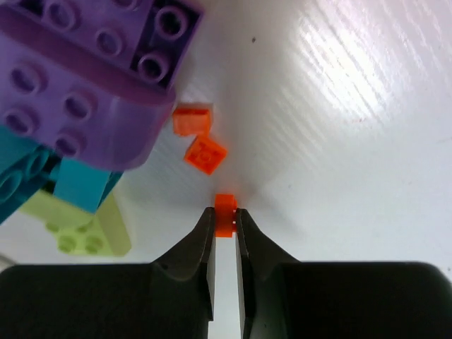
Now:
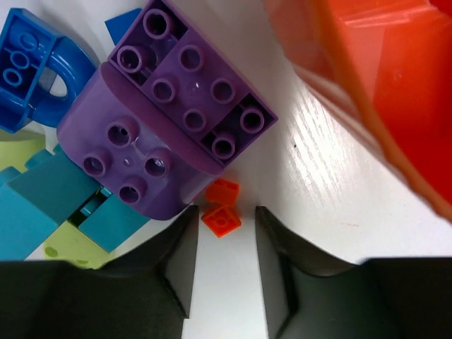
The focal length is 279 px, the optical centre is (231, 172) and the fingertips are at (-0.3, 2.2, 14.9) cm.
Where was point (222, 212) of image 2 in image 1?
[202, 146]
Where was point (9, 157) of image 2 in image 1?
out of view
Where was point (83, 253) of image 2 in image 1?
[74, 220]
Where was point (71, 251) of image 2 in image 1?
[63, 221]
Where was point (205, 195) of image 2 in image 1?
[174, 131]
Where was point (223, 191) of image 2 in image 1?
[193, 121]
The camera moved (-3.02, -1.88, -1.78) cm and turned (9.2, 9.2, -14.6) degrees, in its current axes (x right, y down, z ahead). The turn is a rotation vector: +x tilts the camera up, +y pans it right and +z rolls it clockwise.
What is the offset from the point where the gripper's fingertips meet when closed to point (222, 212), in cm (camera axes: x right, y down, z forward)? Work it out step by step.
Same point in image 1: (202, 146)
Lens distortion: small
Without the rotation = (202, 146) rotated by (-9.2, -9.2, 14.6) degrees = (158, 178)
Parallax in x = 158 - 222 = -64 px
Pixels from centre = 158 - 231 = -73 px
Depth = (focal length * move right - pixels from centre * move ahead) / parallax = (279 * (-3.02) - (-73) * (-1.78)) / (-64) = (-842.58 - 129.94) / (-64) = -972.52 / (-64) = 15.2 cm
Right of the camera = (x - centre x) * depth / focal length = (222 - 231) * 15.2 / 279 = -0.5 cm
Down from the camera = (y - centre y) * depth / focal length = (212 - 172) * 15.2 / 279 = 2.2 cm
From the fingertips = (right, down, depth) - fingertips = (-0.5, 2.2, 15.2) - (-0.3, 2.2, 14.9) = (-0.2, 0.0, 0.3) cm
Would closing now pinch that exact spot? yes
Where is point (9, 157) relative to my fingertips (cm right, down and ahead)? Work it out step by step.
Same point in image 1: out of view, so can't triangulate
Depth ≈ 13.0 cm
Right of the camera ≈ -10.5 cm
Down from the camera ≈ -0.7 cm
From the fingertips = (right, down, depth) - fingertips = (-10.5, -0.7, 13.0) - (-0.3, 2.2, 14.9) = (-10.2, -2.9, -1.9) cm
Would closing now pinch that exact spot? no
